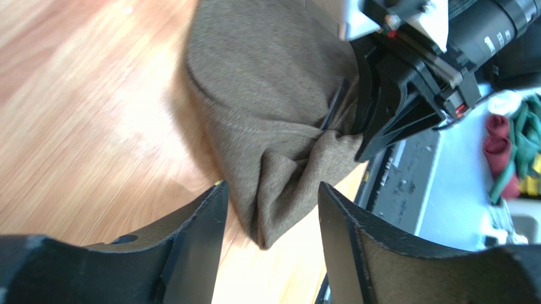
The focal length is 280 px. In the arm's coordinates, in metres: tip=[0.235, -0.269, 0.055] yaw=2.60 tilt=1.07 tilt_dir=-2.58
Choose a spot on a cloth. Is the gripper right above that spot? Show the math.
Cloth: pixel (269, 64)
Going straight down, the gripper lands at: (232, 184)
Offset right in the image ≈ 0.034 m
Offset up in the image ≈ 0.089 m
Image right, in the arm's axes = (cos(yaw), sin(yaw)) = (cos(2.60), sin(2.60)) = (-0.857, 0.516)
Image up, in the arm's axes = (-sin(yaw), cos(yaw)) = (-0.516, -0.857)
Move = offset right × image right + offset up × image up = 0.034 × (-0.857, 0.516) + 0.089 × (-0.516, -0.857) = (-0.075, -0.059) m
Target = tip + move = (0.235, -0.269) + (-0.075, -0.059) = (0.160, -0.328) m
Distance to move = √((-0.075)² + (-0.059)²) = 0.095 m
Lined up (within 0.02 m)? 0.095 ≥ 0.02, so no
